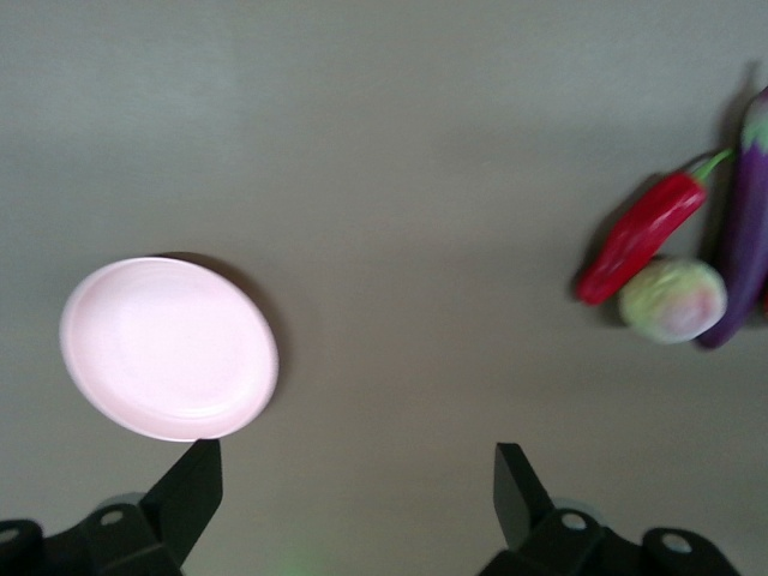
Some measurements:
If the camera rolled a half turn around its lens axis, which side of the image would the eggplant be on, left or right?

Left.

Which direction in the picture, right or left, would the chili pepper at (665, 207) travel if it were pushed directly away from the gripper?

Right.

Suppose the picture is rotated 270 degrees counterclockwise. Is the eggplant then in the bottom or top half?

Bottom.

With x growing to the right, is centre_x minus the chili pepper at (665, 207)'s x less than zero?

Yes.

